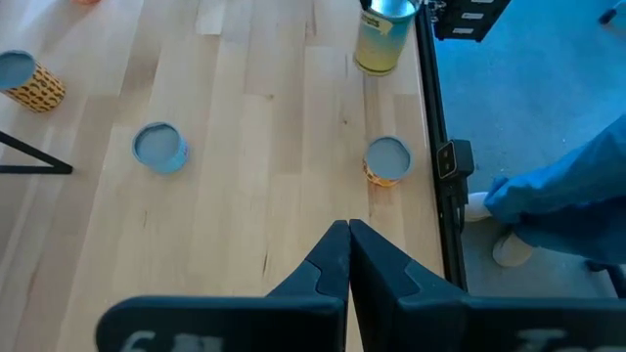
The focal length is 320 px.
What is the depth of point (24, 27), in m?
0.52
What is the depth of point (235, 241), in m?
0.42
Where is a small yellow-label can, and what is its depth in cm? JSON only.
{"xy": [387, 18], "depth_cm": 39.3}
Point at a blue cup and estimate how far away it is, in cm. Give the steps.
Location: (159, 145)
Opposite edges: (138, 132), (184, 162)
Size in the image = √((184 − 138)² + (162 − 132)²) = 55 px
Real size ≈ 7.3 cm
Distance = focal length × real size ÷ size in the image = 320 × 7.3 ÷ 55 = 42.5 cm
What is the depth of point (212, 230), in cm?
42.4
